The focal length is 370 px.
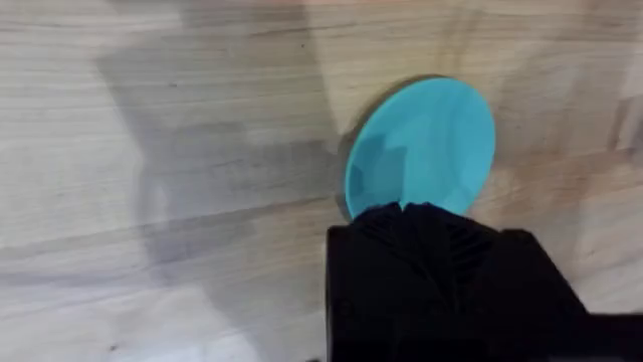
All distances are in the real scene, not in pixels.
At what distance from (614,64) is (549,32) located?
85mm

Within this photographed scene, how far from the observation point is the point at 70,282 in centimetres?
18.5

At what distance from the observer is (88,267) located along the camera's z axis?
186mm

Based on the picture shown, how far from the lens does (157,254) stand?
19.8cm

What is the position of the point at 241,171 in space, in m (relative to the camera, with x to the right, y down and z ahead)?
(-0.042, -0.007, 0.198)

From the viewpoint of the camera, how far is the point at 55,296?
0.185 meters

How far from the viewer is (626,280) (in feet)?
1.511

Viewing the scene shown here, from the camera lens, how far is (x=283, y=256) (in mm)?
232

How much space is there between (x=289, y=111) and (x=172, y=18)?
69mm

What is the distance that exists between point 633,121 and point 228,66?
0.355m

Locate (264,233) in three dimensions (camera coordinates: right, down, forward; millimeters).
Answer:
(-32, 29, 220)

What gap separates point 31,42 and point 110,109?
0.035 m

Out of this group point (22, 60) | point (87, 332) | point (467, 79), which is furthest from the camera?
point (467, 79)

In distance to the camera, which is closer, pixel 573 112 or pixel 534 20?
pixel 534 20

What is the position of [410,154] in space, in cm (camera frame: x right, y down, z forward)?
(5.9, -2.0, 23.4)

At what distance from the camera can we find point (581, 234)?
0.370 m

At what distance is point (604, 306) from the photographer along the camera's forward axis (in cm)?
46.5

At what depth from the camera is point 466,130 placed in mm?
242

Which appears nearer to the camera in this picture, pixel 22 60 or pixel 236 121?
pixel 22 60

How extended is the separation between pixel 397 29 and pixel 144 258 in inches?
7.30

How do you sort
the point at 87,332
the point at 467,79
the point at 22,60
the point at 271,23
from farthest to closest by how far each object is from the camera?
the point at 467,79
the point at 87,332
the point at 271,23
the point at 22,60

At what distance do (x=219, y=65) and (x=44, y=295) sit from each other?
0.470 ft

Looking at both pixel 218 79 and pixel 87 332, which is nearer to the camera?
pixel 218 79
